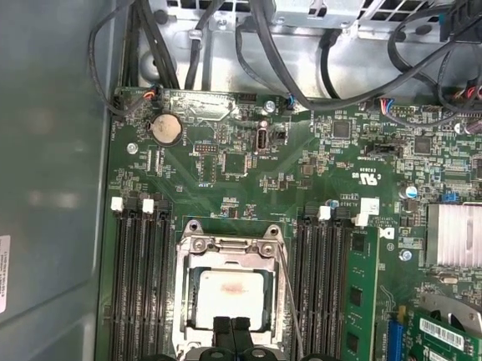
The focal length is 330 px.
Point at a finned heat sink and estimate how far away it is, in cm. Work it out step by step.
Pixel: (454, 234)
Edge pixels: (454, 204), (454, 266)
Span in pixels = 266 - 204 = 62 px
Real span ~ 4.2 cm
Depth = focal length * real span / span in pixels = 330 * 4.2 / 62 = 22.4 cm
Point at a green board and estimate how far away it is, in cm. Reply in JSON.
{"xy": [224, 167], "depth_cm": 23.2}
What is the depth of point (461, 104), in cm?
22.7
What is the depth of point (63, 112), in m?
0.17
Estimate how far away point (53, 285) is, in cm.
16.8
